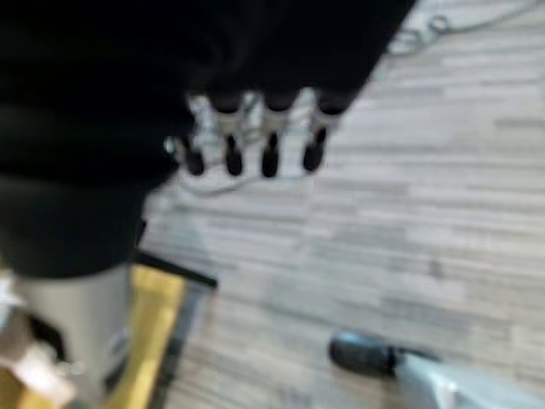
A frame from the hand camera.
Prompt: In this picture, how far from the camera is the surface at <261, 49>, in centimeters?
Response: 7.2

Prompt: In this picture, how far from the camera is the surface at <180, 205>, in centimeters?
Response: 83.4

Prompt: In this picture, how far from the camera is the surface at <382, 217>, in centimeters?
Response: 61.3

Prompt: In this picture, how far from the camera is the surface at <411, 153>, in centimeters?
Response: 65.2

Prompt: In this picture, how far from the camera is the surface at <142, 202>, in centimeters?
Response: 8.4

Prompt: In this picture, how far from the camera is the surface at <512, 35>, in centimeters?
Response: 69.2

